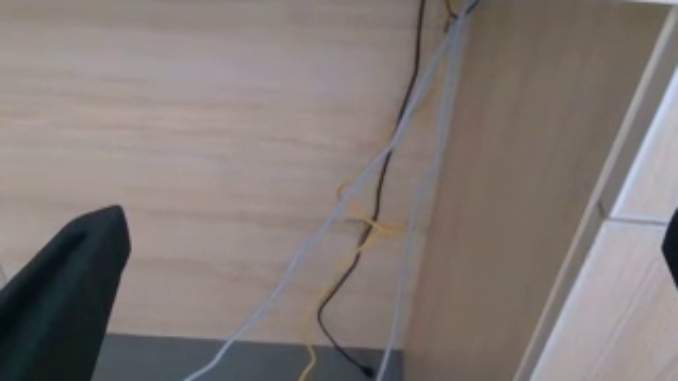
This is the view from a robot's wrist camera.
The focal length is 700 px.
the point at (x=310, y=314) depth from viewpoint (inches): 50.9
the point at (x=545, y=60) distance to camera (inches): 21.8
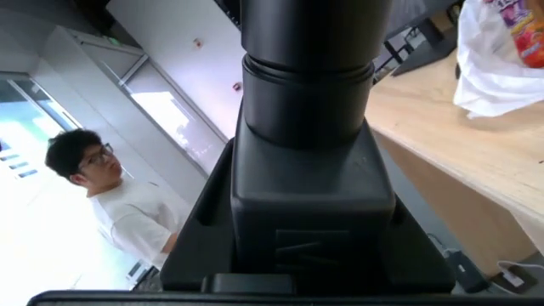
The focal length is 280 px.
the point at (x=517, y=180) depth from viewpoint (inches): 12.6
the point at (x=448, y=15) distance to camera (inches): 34.2
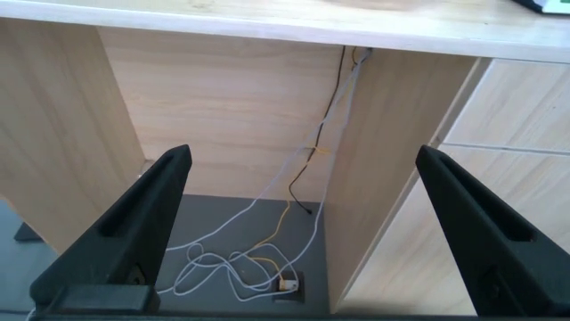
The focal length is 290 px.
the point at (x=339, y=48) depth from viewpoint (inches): 34.5
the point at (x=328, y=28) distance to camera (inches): 12.9
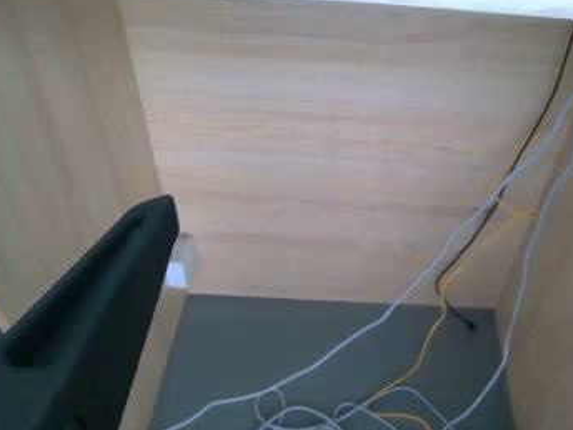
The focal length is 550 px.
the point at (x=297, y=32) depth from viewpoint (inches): 36.0
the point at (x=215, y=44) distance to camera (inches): 37.3
